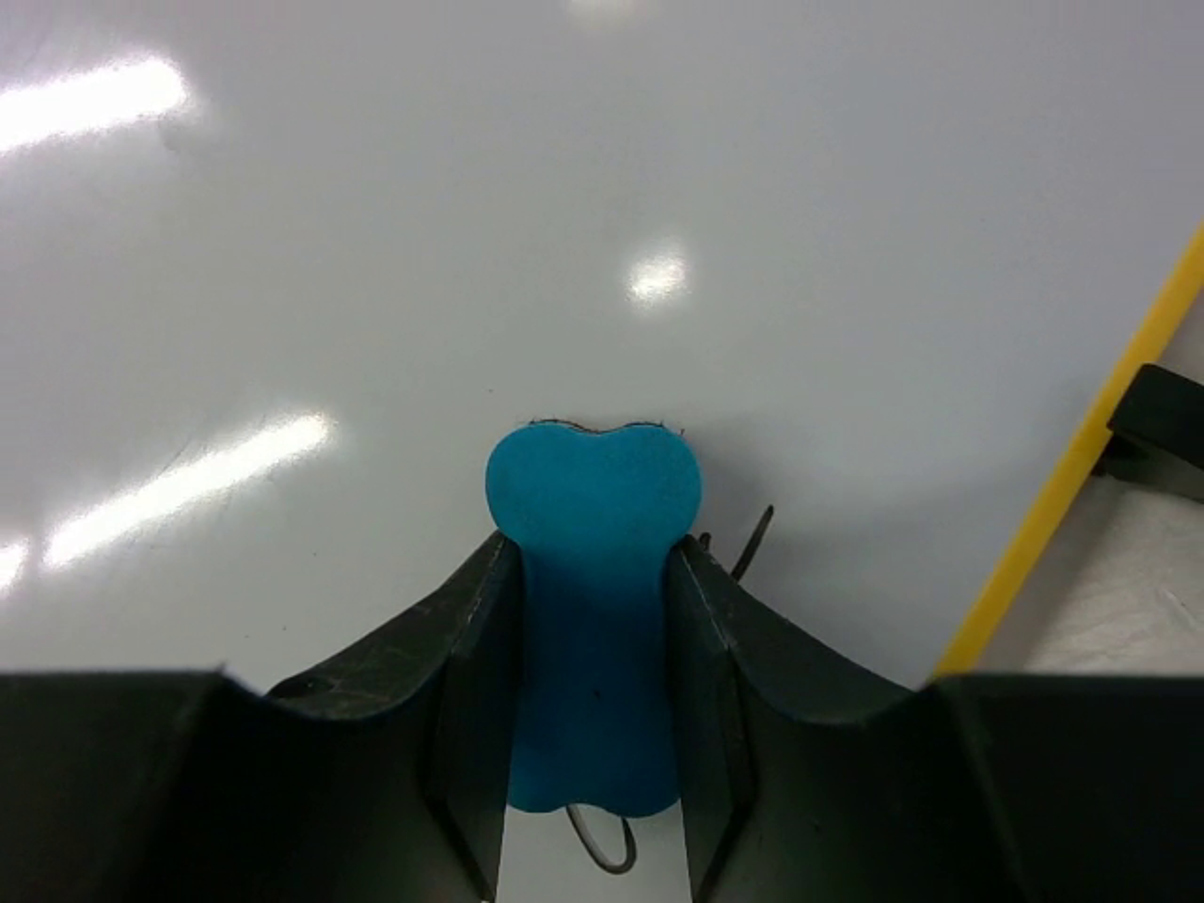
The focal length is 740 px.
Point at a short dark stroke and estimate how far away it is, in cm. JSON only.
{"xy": [753, 542], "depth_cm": 14.9}
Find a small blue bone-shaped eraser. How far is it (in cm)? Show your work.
Position in the image: (593, 499)
Opposite edges: (587, 803), (595, 430)
Span in the image = √((595 - 587)² + (803 - 430)²) = 373 px
Real span ≈ 6.7 cm
Distance from the camera = focal length · real span / span in the image = 740 · 6.7 / 373 = 13.3 cm
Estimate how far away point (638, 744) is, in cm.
13.2
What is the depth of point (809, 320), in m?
0.150
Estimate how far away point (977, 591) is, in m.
0.144
